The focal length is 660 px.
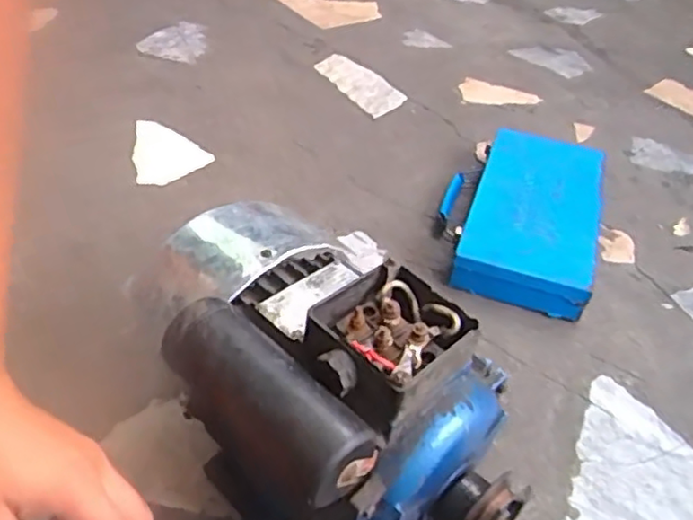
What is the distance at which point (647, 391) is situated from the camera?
65.1 cm

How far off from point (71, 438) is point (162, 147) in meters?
0.607

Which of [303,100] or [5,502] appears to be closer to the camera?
[5,502]

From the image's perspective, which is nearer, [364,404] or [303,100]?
[364,404]

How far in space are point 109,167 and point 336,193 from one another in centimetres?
29.4

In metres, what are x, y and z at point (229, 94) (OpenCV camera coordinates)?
(-0.187, -0.263, 1.061)

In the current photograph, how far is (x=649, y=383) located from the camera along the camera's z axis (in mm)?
660

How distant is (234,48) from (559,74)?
600mm

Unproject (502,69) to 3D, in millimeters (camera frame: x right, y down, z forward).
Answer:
(286, -349, 1216)

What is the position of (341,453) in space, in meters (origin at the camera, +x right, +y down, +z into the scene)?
(-0.003, 0.105, 0.351)

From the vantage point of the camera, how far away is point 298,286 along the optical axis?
0.471 meters

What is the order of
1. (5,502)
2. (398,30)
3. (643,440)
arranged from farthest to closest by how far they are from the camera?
(398,30), (643,440), (5,502)

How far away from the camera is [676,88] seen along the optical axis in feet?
3.917

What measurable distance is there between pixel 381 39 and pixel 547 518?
3.181 feet

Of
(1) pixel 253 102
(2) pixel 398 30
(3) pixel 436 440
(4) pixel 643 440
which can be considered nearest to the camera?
(3) pixel 436 440

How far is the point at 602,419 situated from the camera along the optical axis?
0.623 meters

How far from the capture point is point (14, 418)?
0.339 meters

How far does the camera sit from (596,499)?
558 millimetres

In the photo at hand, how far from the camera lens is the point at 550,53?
1.292 m

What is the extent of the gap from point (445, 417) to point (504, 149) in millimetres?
538

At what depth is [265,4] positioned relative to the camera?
1.379 meters

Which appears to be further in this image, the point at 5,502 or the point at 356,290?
the point at 356,290

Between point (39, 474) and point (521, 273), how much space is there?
1.652ft
